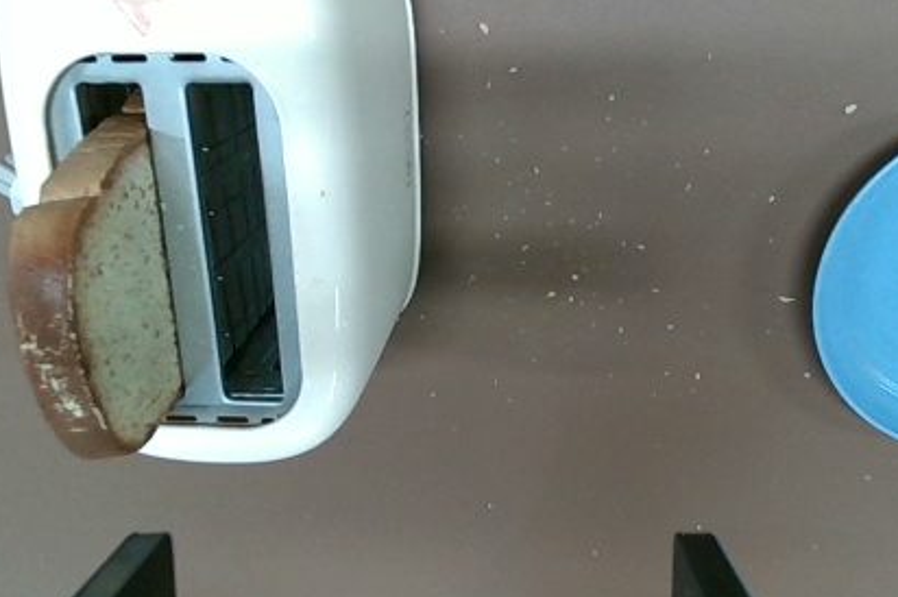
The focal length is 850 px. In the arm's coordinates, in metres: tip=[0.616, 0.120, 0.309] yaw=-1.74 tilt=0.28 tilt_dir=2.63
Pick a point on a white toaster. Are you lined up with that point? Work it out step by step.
White toaster: at (321, 92)
Going straight down, the gripper lands at: (515, 143)
Offset right in the picture ≈ -0.060 m
Offset up in the picture ≈ 0.059 m
Picture right, in the arm's axes = (cos(yaw), sin(yaw)) = (cos(-1.74), sin(-1.74)) = (-0.168, -0.986)
Picture up, in the arm's axes = (-sin(yaw), cos(yaw)) = (0.986, -0.168)
Move = offset right × picture right + offset up × picture up = -0.060 × (-0.168, -0.986) + 0.059 × (0.986, -0.168) = (0.068, 0.049) m
Goal = tip + move = (0.616, 0.120) + (0.068, 0.049) = (0.684, 0.169) m
Length of the move = √(0.068² + 0.049²) = 0.084 m
Lined up (within 0.02 m)? 0.084 ≥ 0.02, so no
